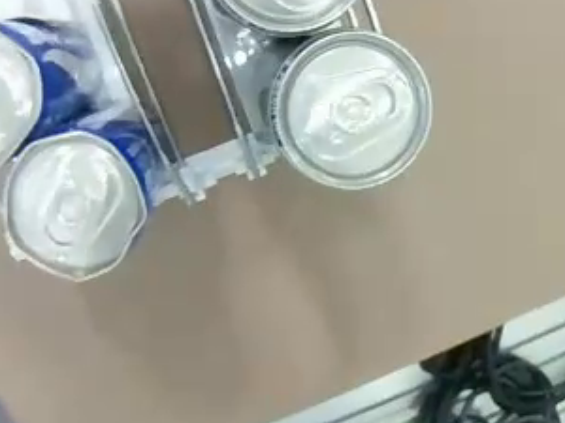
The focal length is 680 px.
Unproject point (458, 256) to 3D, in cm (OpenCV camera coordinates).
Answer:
(10.6, 2.7, 40.3)

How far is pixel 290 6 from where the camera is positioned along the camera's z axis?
22.1 centimetres

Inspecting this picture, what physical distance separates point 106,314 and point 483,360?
0.314 meters

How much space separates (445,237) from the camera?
1.310ft

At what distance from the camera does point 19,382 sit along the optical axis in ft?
1.298

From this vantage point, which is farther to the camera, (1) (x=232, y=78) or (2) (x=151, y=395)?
(2) (x=151, y=395)

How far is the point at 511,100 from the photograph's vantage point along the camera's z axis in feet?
1.254

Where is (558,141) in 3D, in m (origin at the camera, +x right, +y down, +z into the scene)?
(0.167, -0.043, 0.391)

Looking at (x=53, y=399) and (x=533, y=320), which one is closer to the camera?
(x=53, y=399)

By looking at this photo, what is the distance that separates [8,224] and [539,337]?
48.6cm

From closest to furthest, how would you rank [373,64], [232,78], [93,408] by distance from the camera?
[373,64], [232,78], [93,408]

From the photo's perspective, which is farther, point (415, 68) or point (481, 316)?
point (481, 316)

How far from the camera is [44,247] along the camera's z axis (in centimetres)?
23.5

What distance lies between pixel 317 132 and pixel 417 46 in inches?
6.55

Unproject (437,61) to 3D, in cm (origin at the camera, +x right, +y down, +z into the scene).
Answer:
(8.7, -8.6, 37.3)

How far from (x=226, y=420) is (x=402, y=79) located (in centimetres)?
26.8

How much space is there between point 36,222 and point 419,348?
0.869 feet

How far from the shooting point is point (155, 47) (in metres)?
0.354

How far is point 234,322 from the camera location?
399 millimetres

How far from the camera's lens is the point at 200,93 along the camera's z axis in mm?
363

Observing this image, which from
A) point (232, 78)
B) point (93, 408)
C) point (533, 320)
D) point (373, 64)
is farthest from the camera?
point (533, 320)

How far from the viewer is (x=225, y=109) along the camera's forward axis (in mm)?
366

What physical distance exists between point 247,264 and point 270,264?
0.013m
